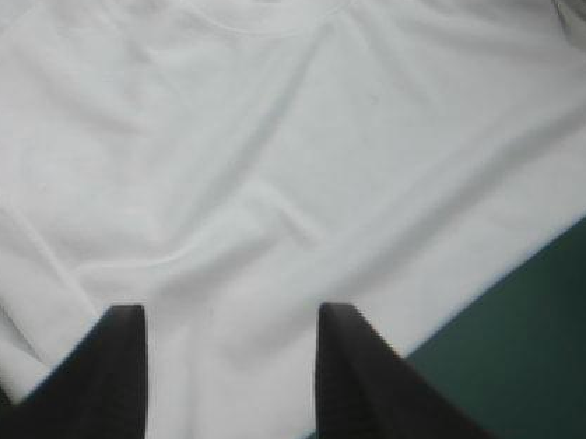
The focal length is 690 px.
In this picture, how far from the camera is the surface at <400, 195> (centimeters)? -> 40.5 centimeters
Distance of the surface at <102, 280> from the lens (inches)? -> 13.5 inches
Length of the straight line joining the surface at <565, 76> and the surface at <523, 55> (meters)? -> 0.029 meters
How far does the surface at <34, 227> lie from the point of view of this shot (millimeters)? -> 337 millimeters
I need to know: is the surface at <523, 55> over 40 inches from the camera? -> no
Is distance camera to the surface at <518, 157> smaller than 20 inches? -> yes
